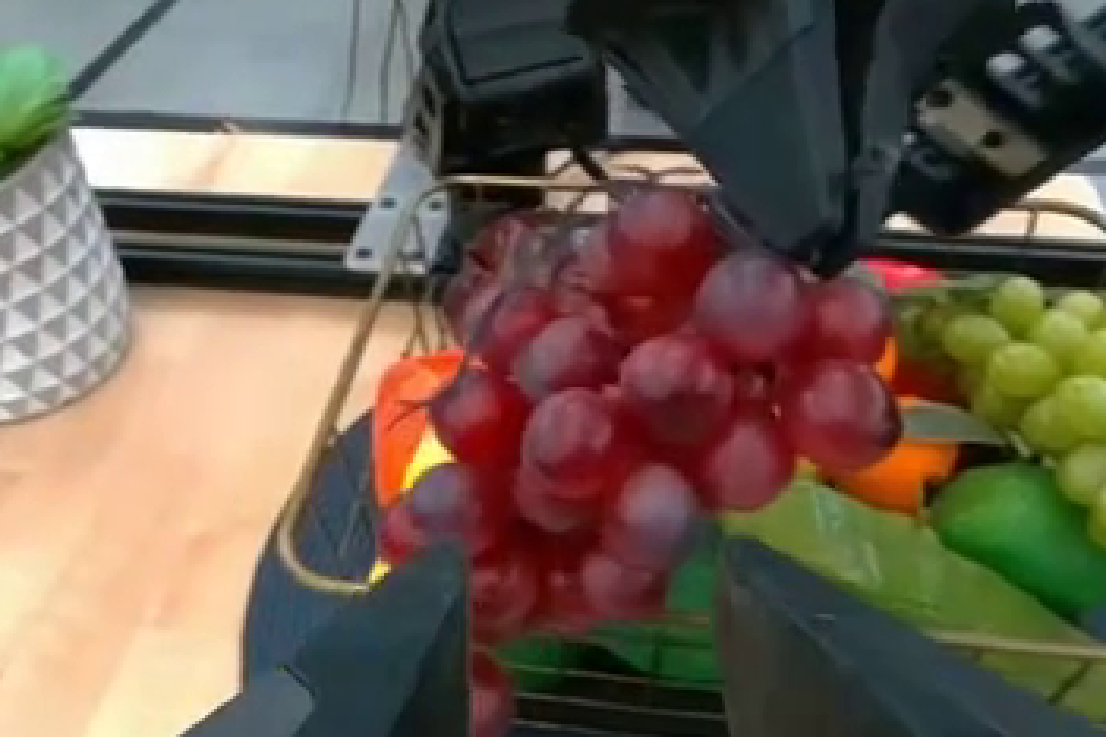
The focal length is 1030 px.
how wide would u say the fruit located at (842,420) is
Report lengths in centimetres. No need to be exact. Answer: 2 centimetres
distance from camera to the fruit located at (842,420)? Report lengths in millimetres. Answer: 167 millimetres
